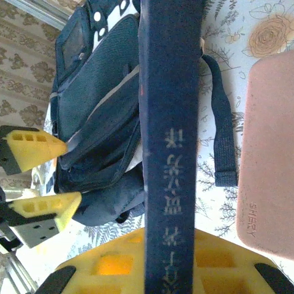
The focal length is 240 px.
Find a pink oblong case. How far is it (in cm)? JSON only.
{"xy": [288, 153], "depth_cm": 17.7}
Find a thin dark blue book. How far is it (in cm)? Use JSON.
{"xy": [168, 122], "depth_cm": 4.8}
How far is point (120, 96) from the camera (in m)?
0.284
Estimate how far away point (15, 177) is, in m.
0.696
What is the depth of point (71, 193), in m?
0.243
